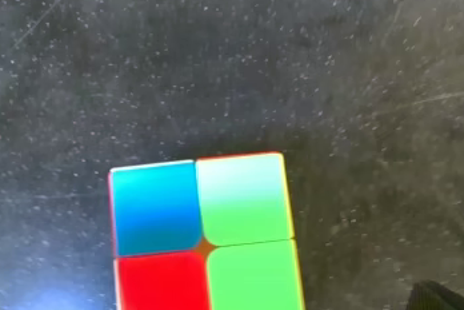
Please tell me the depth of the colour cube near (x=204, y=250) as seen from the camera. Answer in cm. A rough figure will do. 12 cm
